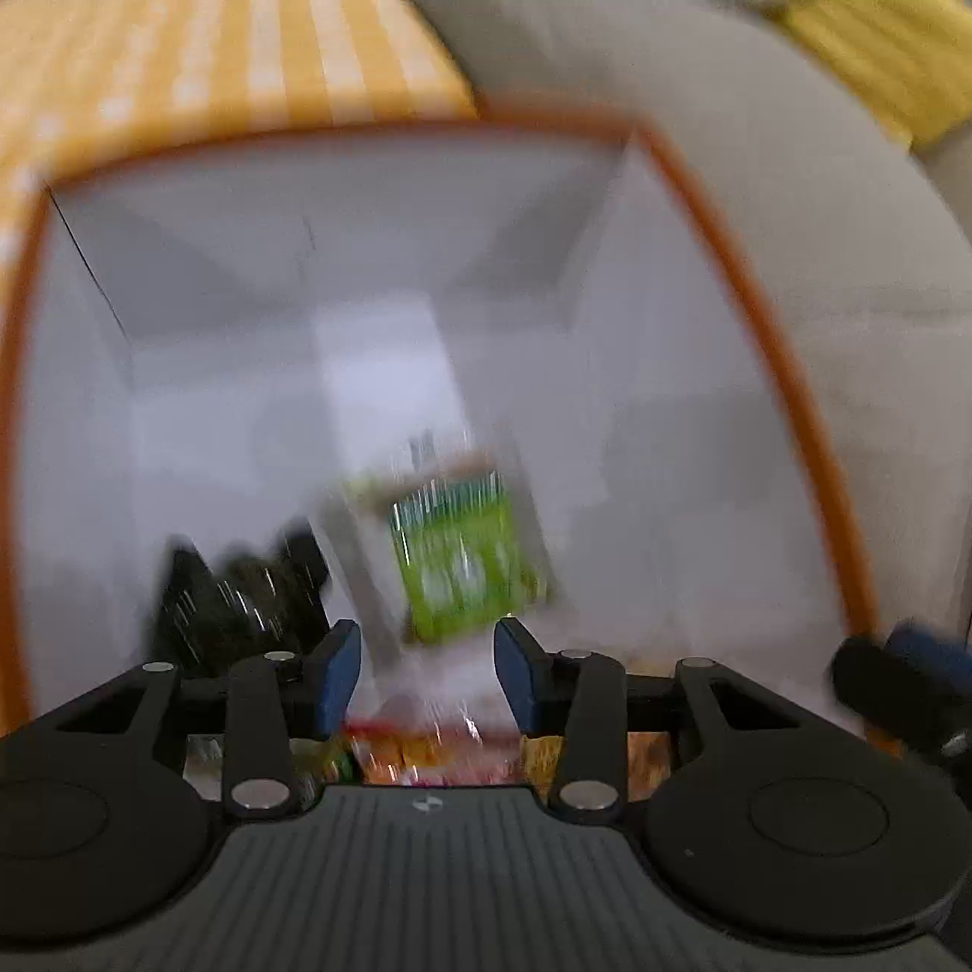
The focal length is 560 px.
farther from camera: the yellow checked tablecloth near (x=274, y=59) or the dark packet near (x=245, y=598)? the yellow checked tablecloth
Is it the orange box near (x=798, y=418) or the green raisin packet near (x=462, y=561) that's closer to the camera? the orange box
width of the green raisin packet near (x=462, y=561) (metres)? 0.044 metres
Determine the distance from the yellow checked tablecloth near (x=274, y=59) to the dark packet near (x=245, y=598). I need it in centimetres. 38.9 centimetres
